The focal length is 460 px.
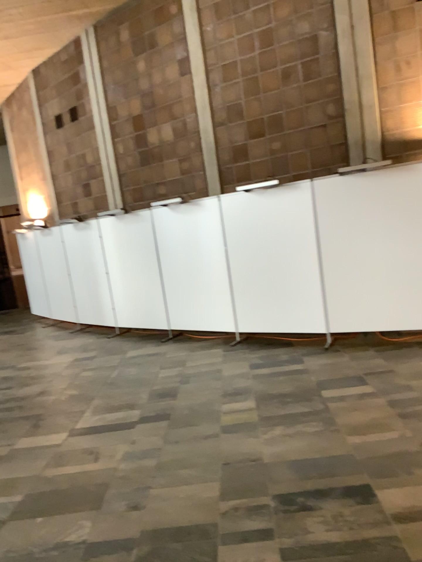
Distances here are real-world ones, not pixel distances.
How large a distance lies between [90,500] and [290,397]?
189 centimetres

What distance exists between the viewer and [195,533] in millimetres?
2490

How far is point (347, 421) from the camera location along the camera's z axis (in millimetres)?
3508

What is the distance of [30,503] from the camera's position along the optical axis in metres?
3.02

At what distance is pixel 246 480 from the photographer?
9.56 ft

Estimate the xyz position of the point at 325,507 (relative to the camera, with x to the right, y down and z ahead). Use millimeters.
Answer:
(641, 1294, 2582)

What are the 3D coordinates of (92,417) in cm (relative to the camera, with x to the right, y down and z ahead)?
(-108, 131, 425)

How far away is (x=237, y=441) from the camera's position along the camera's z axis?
11.2 ft

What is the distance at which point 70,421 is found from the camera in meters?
4.23

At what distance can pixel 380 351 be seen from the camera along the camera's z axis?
16.3 feet

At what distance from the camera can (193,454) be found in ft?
10.9

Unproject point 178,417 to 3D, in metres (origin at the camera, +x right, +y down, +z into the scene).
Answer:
(-0.27, 1.22, 3.98)

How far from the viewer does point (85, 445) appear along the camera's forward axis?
371 centimetres

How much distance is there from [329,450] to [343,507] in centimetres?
60
